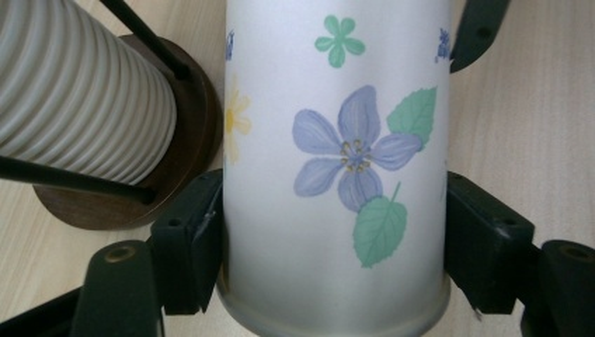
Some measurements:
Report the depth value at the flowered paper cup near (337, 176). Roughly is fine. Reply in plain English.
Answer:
Roughly 5 centimeters.
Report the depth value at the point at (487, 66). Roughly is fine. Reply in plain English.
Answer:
Roughly 14 centimeters.
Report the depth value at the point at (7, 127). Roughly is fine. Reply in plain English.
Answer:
Roughly 9 centimeters.
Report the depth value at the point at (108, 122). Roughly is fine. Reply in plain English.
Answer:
Roughly 11 centimeters.
